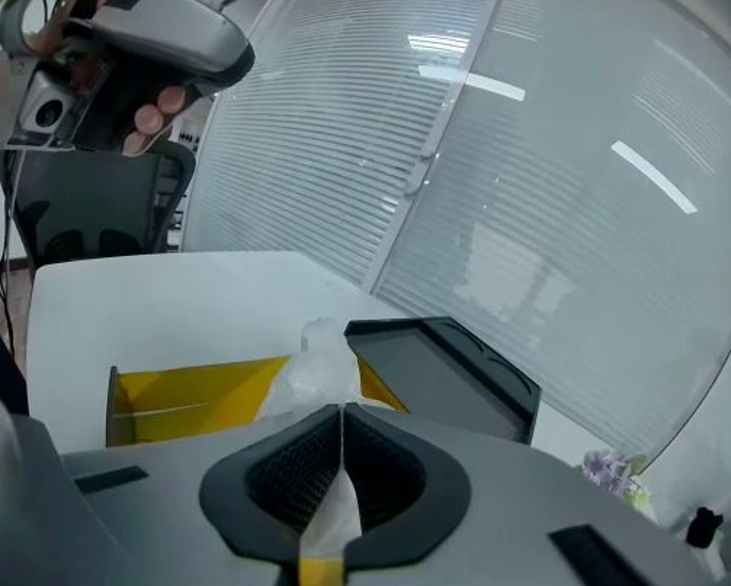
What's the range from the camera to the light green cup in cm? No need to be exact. light green cup not found
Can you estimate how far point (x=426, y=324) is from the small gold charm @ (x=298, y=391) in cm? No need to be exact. small gold charm not visible
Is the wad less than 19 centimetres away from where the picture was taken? yes
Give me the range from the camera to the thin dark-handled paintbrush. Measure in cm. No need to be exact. not in the image
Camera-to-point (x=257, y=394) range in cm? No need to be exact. around 16 centimetres
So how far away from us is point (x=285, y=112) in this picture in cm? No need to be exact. around 61 centimetres
